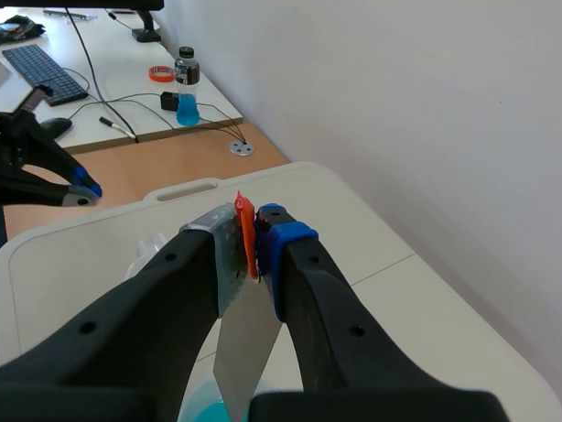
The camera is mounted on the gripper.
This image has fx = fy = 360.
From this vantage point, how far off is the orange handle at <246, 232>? Close to 12.1 centimetres.
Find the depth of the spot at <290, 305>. Roughly 9.7 centimetres from the viewpoint.
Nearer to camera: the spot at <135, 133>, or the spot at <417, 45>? The spot at <417, 45> is the nearer one.
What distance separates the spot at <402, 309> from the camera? 49.3 centimetres.
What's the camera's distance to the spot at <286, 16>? Maybe 87.1 centimetres.
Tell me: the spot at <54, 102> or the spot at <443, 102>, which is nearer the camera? Looks like the spot at <443, 102>.
